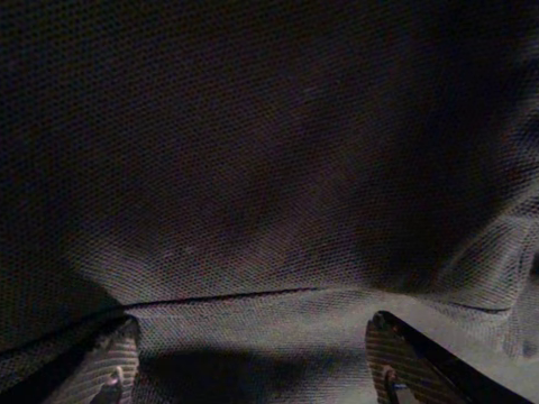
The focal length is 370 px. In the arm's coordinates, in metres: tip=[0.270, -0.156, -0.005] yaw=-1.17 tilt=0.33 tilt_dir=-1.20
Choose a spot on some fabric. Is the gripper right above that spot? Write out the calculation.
Fabric: pixel (241, 172)
Spot straight below the gripper: (237, 310)
Gap right in the picture: about 0.001 m
Gap up in the picture: about 0.041 m
Picture right, in the arm's axes = (cos(yaw), sin(yaw)) = (cos(-1.17), sin(-1.17)) = (0.390, -0.921)
Picture up, in the arm's axes = (-sin(yaw), cos(yaw)) = (0.921, 0.390)
Move = gap right * picture right + gap up * picture up = 0.001 * (0.390, -0.921) + 0.041 * (0.921, 0.390) = (0.038, 0.015) m
Target = tip + move = (0.270, -0.156) + (0.038, 0.015) = (0.308, -0.141) m
Distance to move = sqrt(0.038^2 + 0.015^2) = 0.041 m
Lined up (within 0.02 m)? 0.041 >= 0.02, so no
